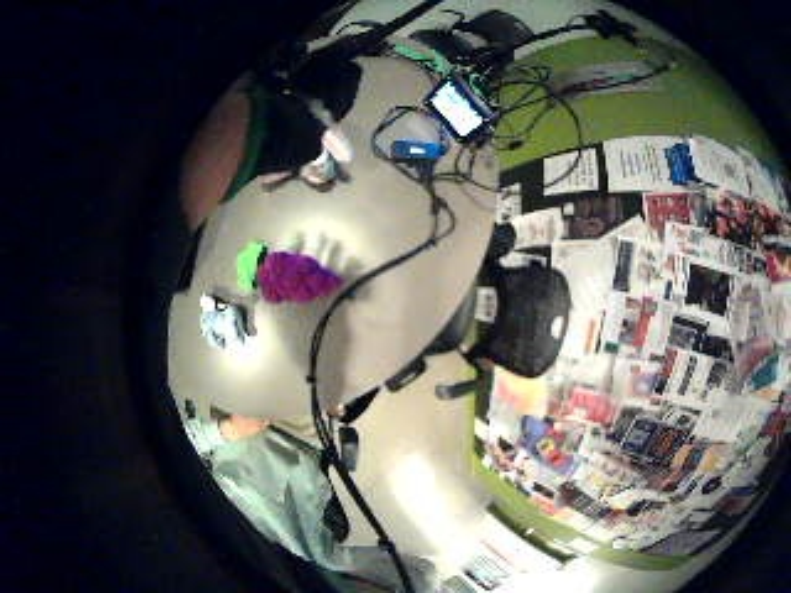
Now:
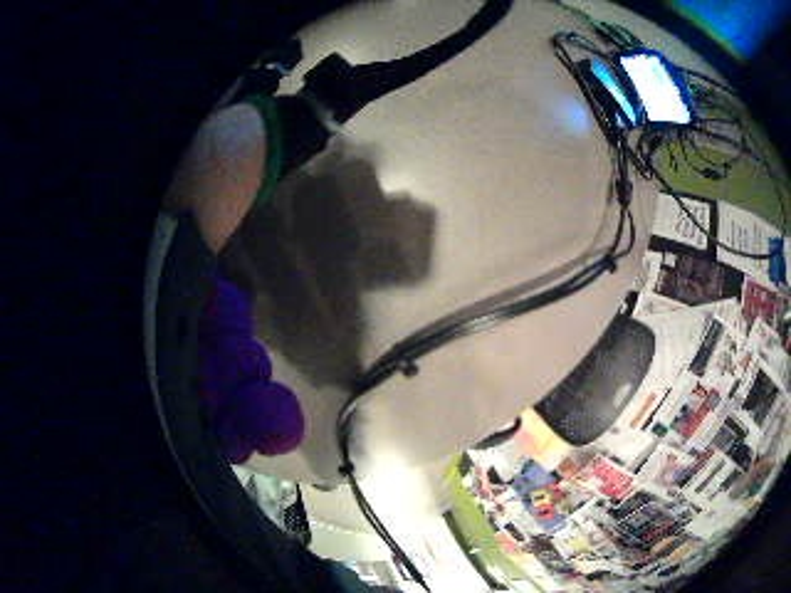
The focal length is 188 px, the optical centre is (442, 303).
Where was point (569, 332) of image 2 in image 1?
[426, 288]
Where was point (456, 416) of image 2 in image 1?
[379, 339]
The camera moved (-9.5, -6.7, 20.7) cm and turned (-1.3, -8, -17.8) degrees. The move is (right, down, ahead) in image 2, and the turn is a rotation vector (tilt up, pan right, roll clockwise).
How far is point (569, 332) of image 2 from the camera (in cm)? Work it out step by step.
In image 1: (426, 288)
Lens distortion: too large to triangulate
Estimated depth ≈ 16.0 cm
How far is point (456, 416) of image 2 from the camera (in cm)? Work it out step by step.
In image 1: (379, 339)
Lens distortion: too large to triangulate
Estimated depth ≈ 14.2 cm
